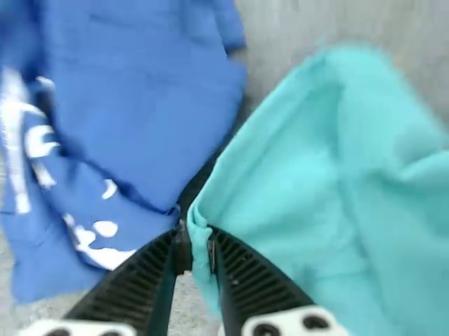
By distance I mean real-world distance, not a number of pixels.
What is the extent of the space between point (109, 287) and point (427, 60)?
20.5 centimetres

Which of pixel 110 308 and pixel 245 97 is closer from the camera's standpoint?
pixel 110 308

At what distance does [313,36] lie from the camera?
7.21 inches

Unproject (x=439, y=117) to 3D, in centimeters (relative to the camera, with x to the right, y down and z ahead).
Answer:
(13.7, -3.0, 19.7)

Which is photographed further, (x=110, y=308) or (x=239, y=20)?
(x=239, y=20)

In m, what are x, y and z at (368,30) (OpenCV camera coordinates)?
(0.085, -0.077, 0.182)

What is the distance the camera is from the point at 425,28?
0.180 metres

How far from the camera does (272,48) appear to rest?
18.6 cm

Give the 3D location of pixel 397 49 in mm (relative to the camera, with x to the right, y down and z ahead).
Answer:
(105, -68, 185)

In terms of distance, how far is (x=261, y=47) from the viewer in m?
0.186

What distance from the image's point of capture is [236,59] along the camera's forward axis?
190 millimetres

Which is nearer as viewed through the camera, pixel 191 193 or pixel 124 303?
pixel 124 303

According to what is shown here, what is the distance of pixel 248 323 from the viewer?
75 mm

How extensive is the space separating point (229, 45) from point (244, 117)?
0.142ft

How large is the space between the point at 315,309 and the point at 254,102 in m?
0.142

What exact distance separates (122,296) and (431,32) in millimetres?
207

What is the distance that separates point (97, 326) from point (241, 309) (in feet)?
0.116

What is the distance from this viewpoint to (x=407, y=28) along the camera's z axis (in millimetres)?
181

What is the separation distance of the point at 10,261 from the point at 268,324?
0.789ft

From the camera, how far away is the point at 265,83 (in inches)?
7.60

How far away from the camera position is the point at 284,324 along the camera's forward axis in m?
0.073
